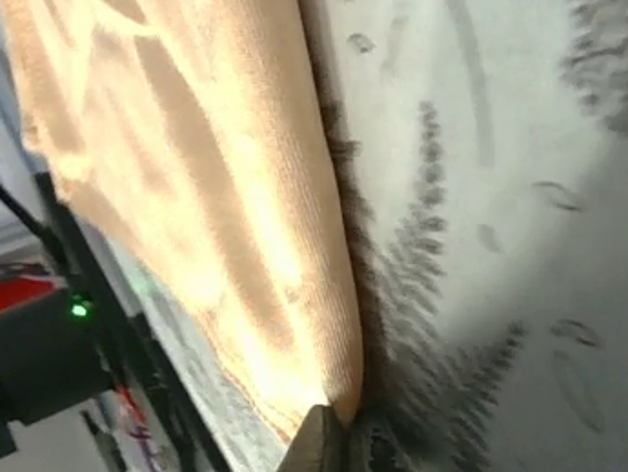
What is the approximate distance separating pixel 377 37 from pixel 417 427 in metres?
0.064

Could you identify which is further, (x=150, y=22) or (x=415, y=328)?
(x=150, y=22)

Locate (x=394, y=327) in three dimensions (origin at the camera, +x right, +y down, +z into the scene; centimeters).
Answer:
(1.3, 1.4, 12.2)

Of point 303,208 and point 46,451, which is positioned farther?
point 46,451

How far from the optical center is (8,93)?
0.502 meters

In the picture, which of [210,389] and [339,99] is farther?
[210,389]

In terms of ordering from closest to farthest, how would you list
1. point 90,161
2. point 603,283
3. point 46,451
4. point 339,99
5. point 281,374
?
point 603,283 → point 339,99 → point 281,374 → point 90,161 → point 46,451

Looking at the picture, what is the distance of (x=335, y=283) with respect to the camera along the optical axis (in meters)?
0.124

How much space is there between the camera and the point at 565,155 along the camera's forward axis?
0.243 ft

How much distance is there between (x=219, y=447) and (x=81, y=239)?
18.0cm

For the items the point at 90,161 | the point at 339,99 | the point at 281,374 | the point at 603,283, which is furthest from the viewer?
the point at 90,161

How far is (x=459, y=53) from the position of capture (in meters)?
0.084

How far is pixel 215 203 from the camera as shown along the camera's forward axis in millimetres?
163

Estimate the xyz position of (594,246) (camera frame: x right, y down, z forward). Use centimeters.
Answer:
(2.7, 0.1, 7.5)

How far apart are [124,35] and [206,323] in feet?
0.232

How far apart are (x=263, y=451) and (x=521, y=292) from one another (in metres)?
0.171

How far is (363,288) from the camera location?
0.128m

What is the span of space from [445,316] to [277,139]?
3.5 centimetres

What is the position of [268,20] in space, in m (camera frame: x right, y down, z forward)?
(-0.006, -0.028, 0.110)

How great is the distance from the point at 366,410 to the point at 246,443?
122 mm

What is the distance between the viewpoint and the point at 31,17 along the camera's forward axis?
0.271 m

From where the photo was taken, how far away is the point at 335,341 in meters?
0.128

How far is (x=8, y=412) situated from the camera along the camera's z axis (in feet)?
1.285
